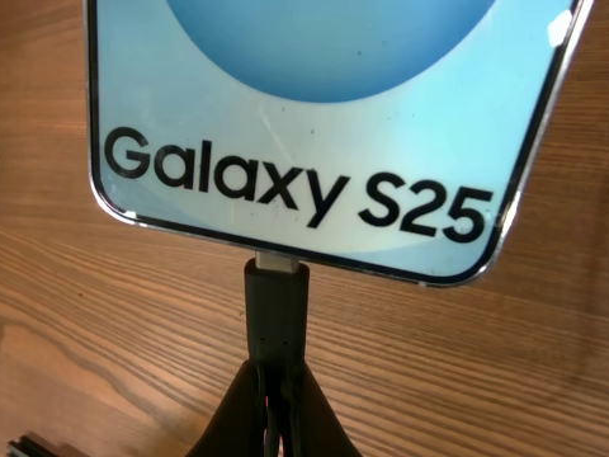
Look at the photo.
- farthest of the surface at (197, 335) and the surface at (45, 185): surface at (45, 185)
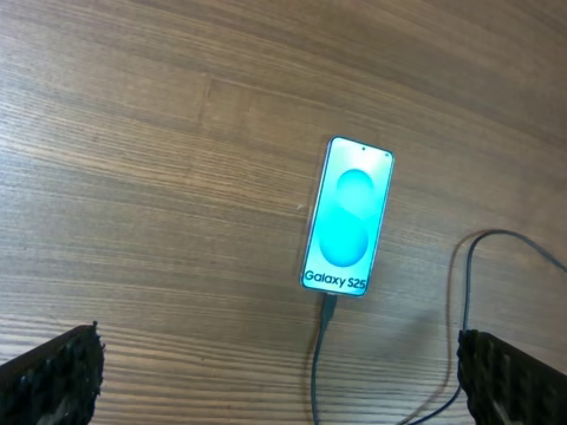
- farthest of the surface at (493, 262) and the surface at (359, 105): surface at (493, 262)
